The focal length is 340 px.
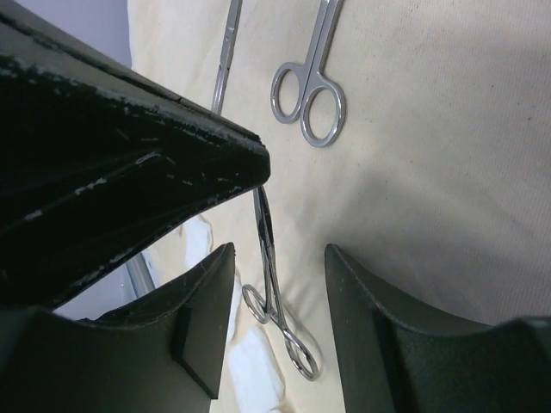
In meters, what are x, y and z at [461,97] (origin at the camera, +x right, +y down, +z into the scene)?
(0.052, -0.033, 0.097)

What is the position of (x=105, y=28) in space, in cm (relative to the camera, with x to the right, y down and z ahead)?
(-23.6, -24.4, 44.6)

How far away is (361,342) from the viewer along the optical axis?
0.275 feet

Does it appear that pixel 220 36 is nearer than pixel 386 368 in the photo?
No

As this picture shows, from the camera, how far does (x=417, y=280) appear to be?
115 mm

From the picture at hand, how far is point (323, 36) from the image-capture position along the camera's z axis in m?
0.139

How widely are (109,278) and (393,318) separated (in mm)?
731

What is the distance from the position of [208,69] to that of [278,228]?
0.133 m

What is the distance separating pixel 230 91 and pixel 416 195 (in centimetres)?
14.9

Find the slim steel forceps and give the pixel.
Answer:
(269, 249)

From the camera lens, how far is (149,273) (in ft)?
1.649

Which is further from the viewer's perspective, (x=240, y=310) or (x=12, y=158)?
(x=240, y=310)

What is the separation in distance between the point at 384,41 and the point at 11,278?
12.8 centimetres

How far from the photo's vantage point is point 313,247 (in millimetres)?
161

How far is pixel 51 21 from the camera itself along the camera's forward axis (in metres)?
0.414

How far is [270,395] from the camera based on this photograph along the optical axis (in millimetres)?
210

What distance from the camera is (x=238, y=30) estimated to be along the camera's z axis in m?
0.200
